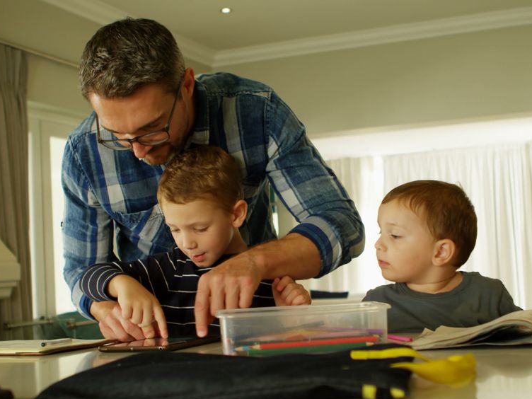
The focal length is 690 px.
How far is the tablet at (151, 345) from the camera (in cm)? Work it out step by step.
Edge pixels: (98, 347), (219, 341)
Actual span across the view: about 16.8 cm
Span in the image = sqrt((219 - 98)^2 + (347 - 341)^2) = 121 px
Distance = focal length * actual span / span in the image = 690 * 16.8 / 121 = 95.8 cm
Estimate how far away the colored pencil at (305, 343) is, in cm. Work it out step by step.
Edge pixels: (246, 346), (380, 339)
Actual span across the view: about 14.0 cm
Span in the image = sqrt((380 - 246)^2 + (346 - 339)^2) = 134 px
Distance = focal length * actual span / span in the image = 690 * 14.0 / 134 = 72.1 cm
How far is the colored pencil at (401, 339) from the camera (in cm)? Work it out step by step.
Edge pixels: (387, 337), (412, 340)
Actual span across the view: about 3.4 cm
Span in the image = sqrt((412 - 387)^2 + (340 - 337)^2) = 25 px
Distance = focal length * actual span / span in the image = 690 * 3.4 / 25 = 93.8 cm
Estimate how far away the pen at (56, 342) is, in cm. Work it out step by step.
Edge pixels: (40, 344), (71, 339)
Actual span across the view: about 4.6 cm
Span in the image = sqrt((71 - 40)^2 + (344 - 339)^2) = 31 px
Distance = focal length * actual span / span in the image = 690 * 4.6 / 31 = 102.4 cm
